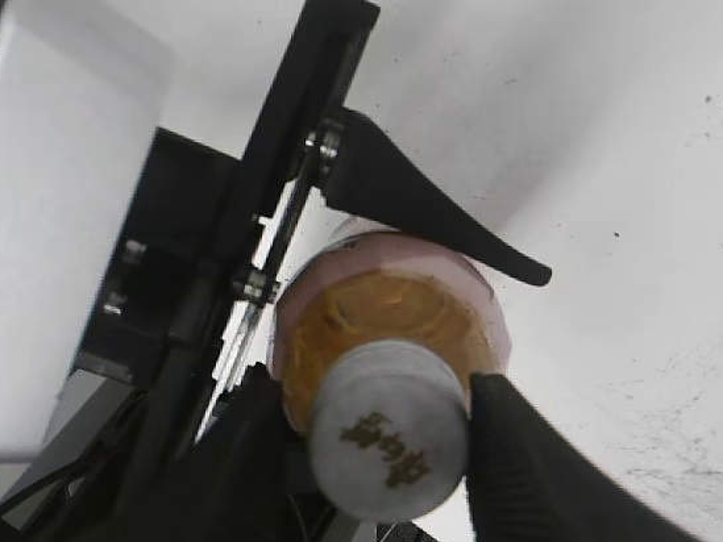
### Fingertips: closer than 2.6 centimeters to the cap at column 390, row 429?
yes

